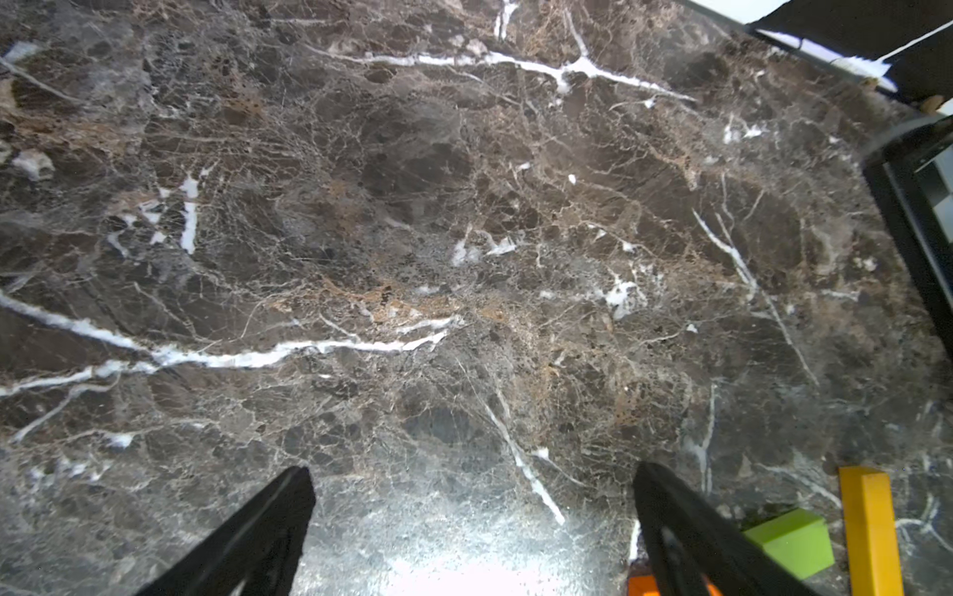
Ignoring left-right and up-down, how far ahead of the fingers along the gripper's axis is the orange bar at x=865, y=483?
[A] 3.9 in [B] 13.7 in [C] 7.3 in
A
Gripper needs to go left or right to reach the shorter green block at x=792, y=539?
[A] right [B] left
A
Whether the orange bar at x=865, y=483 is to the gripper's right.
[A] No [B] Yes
B
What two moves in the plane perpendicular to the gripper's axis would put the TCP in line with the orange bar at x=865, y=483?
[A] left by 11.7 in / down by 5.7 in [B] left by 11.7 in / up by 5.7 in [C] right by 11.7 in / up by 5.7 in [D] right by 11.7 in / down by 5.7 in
D
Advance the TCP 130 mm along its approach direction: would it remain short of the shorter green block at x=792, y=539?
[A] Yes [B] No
B
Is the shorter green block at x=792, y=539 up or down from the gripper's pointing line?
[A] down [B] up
A
